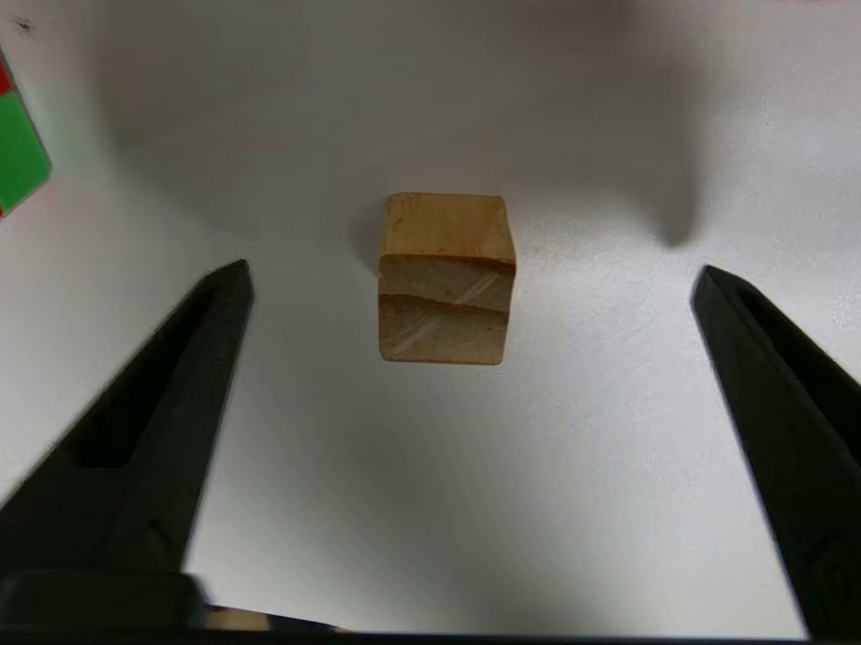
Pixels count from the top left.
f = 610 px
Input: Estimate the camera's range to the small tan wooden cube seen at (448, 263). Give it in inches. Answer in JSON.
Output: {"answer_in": 4.1}
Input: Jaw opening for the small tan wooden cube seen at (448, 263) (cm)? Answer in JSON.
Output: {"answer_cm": 2.3}
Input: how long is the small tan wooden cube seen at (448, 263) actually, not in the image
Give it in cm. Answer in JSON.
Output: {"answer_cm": 3.3}
